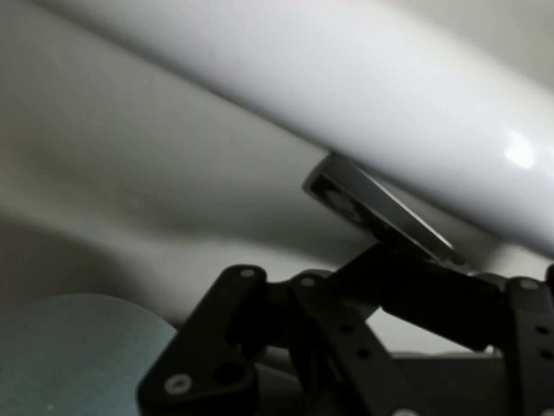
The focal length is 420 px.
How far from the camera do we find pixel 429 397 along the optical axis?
0.071 metres

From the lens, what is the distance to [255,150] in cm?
14.3

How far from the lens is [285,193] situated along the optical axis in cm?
15.0

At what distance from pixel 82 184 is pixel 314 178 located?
8.8 centimetres

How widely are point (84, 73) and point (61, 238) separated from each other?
0.076 metres

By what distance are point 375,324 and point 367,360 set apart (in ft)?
0.044

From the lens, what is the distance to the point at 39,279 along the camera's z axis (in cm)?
19.9

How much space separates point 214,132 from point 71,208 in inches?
2.82

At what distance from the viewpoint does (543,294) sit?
11.2 cm

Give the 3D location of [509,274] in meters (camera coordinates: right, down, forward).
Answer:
(0.087, 0.025, 0.154)

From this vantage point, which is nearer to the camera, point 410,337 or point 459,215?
point 410,337

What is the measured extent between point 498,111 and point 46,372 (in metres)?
0.144

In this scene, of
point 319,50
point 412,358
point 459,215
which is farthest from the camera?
point 459,215

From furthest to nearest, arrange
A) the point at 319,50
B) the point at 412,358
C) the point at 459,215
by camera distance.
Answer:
1. the point at 459,215
2. the point at 319,50
3. the point at 412,358

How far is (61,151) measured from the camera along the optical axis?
15.7 cm

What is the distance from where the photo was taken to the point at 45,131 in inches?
6.05

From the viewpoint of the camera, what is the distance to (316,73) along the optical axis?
113mm

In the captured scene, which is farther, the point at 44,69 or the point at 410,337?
the point at 44,69

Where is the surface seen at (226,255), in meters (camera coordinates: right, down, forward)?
(-0.020, 0.019, 0.171)

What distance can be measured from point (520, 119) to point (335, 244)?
7.5 centimetres

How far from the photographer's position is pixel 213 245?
0.169 metres

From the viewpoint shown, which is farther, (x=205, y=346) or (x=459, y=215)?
(x=459, y=215)

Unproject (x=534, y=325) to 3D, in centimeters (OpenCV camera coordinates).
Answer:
(5.8, 2.6, 9.2)
